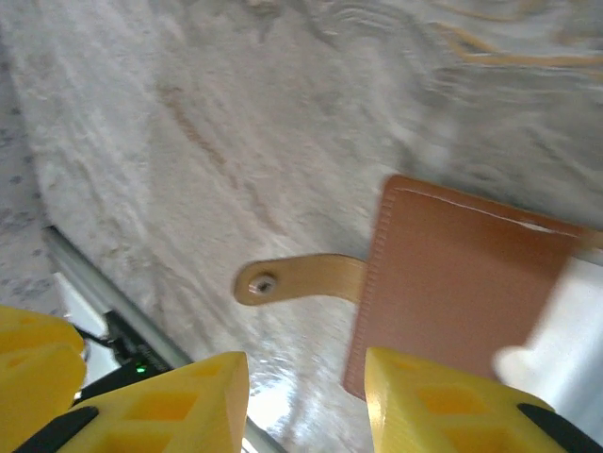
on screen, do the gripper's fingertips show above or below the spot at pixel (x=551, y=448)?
In the camera image, the gripper's fingertips are above the spot at pixel (x=551, y=448).
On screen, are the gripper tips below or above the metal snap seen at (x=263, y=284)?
The gripper tips appear below the metal snap seen at (x=263, y=284) in the image.
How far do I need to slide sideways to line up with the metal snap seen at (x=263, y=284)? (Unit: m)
Close to 0.017 metres left.
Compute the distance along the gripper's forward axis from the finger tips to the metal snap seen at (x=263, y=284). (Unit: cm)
About 5.9 centimetres.
